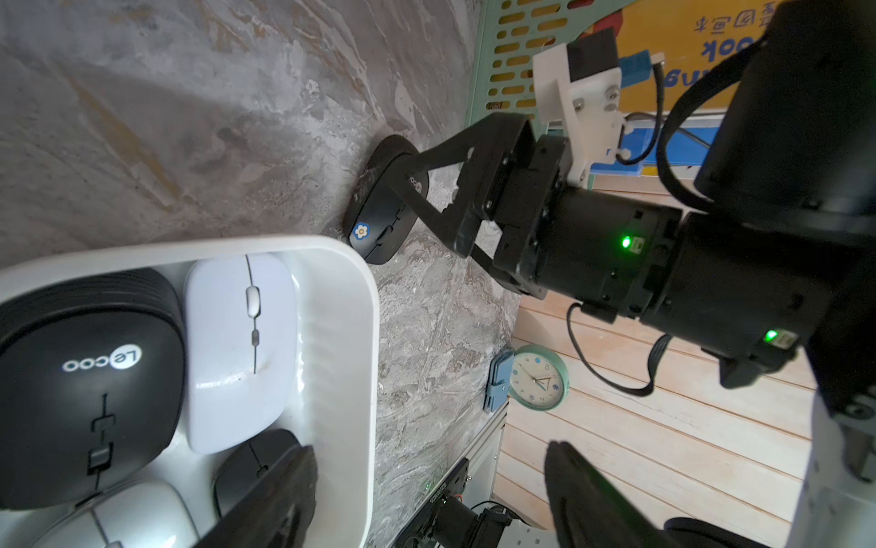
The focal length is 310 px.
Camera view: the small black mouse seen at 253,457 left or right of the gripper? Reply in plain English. From the hand's current position, the small black mouse seen at 253,457 is to the left.
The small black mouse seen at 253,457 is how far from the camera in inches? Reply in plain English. The distance between the lens and the small black mouse seen at 253,457 is 7.6 inches.
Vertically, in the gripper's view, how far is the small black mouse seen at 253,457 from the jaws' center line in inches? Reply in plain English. The gripper's vertical error to the small black mouse seen at 253,457, expressed in its own frame, is 3.7 inches down.
